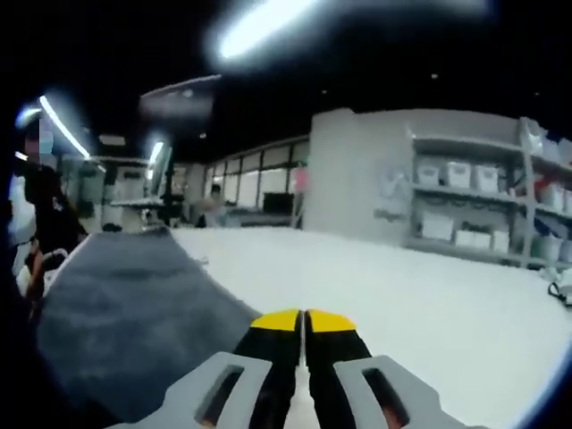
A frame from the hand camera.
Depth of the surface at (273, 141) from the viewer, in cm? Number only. 424.6
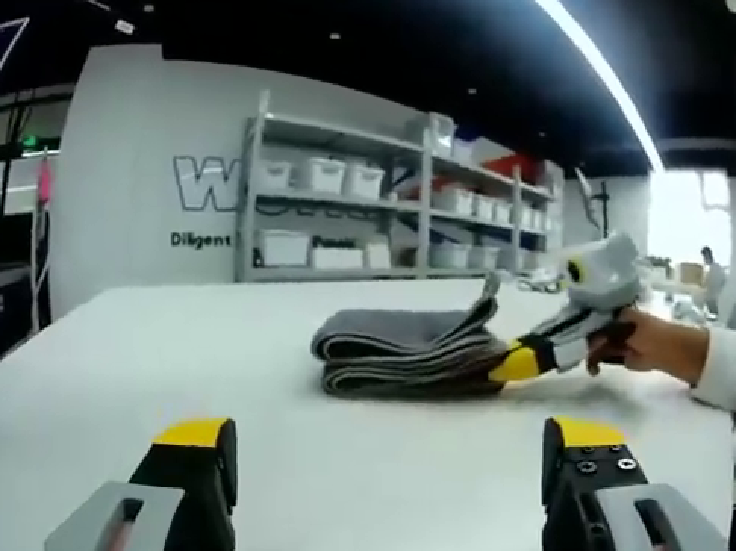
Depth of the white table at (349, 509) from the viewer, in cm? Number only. 13.7
